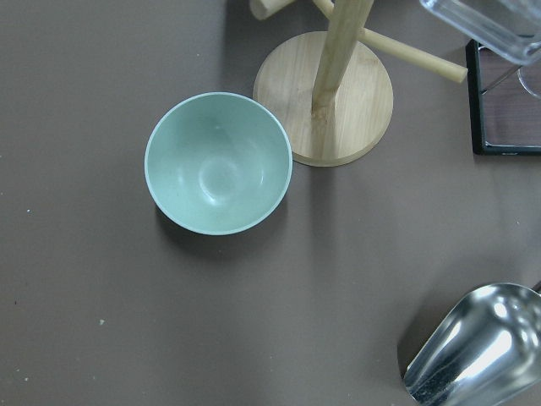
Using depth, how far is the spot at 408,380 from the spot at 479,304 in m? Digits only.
0.100
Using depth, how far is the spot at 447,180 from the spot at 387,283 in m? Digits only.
0.129
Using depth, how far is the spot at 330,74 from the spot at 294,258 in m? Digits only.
0.182
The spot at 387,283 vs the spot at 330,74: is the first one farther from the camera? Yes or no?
Yes
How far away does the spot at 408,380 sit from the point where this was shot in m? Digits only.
0.371
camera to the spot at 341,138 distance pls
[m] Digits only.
0.413
